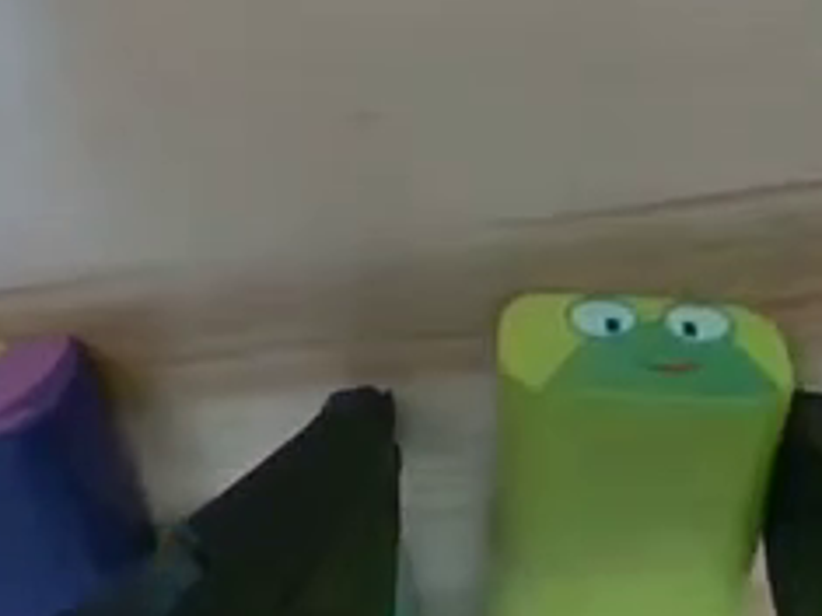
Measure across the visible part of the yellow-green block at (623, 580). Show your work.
Actual size ≈ 2.3 cm
Edge pixels: (486, 574), (741, 586)
Apparent size = √((741 - 486)² + (586 - 574)²) = 255 px
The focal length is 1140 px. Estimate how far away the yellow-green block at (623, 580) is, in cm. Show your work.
Depth = focal length × actual size / apparent size = 1140 × 2.3 / 255 = 10.3 cm
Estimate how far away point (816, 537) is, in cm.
8.9
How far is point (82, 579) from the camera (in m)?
0.11
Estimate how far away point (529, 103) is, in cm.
9.5
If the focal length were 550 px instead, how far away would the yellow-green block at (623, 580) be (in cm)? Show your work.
Depth = focal length × actual size / apparent size = 550 × 2.3 / 255 = 5.0 cm
